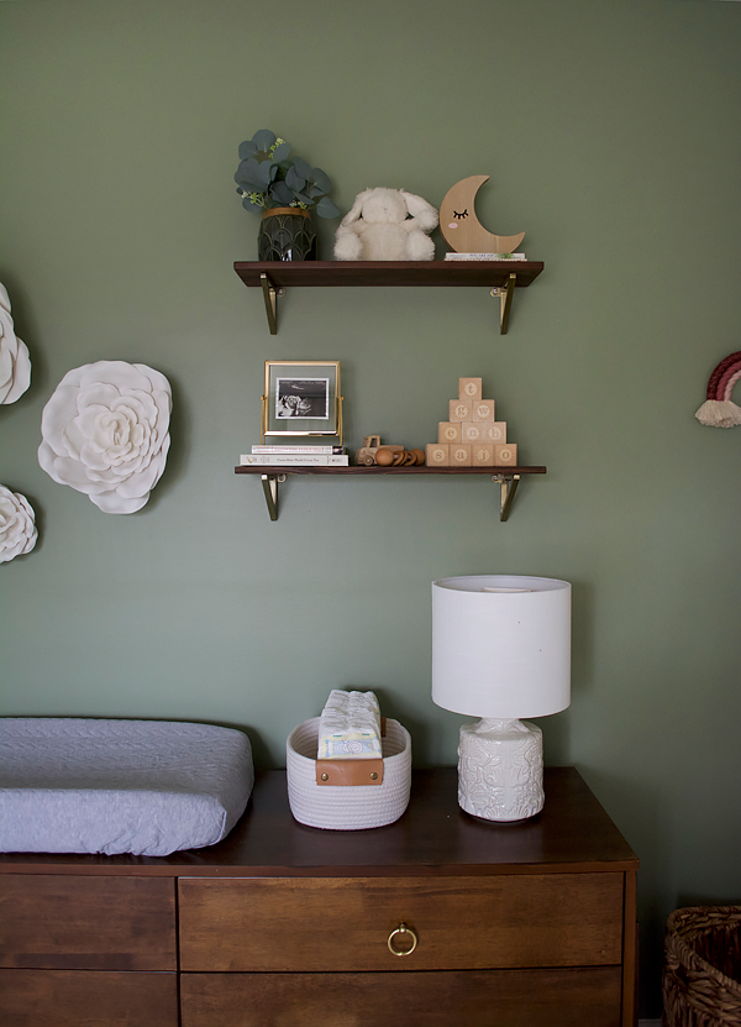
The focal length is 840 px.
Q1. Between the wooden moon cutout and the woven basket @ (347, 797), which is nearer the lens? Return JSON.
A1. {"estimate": "woven basket"}

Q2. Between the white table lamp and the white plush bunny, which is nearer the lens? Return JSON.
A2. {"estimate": "white table lamp"}

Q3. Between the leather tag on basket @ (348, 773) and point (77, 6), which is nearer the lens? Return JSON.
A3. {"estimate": "leather tag on basket @ (348, 773)"}

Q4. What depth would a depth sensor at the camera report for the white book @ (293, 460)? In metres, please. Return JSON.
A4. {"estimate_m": 1.60}

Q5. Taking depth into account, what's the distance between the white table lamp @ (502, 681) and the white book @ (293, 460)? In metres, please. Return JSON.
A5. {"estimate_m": 0.56}

